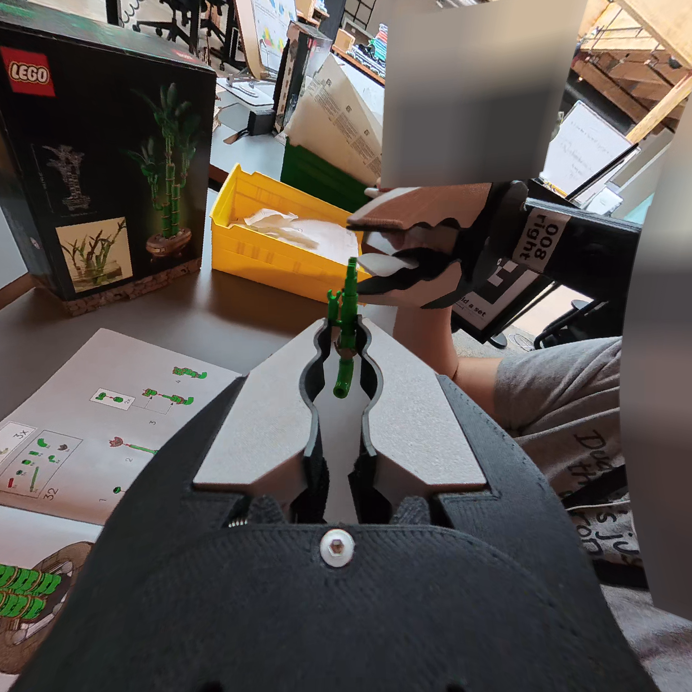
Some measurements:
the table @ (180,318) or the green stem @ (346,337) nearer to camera green stem
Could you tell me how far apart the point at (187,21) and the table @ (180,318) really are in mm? 5230
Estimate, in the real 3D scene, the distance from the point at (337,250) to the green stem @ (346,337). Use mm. 459
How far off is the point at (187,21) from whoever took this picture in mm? 3501
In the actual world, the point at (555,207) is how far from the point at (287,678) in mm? 271
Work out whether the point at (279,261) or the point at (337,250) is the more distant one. point at (337,250)
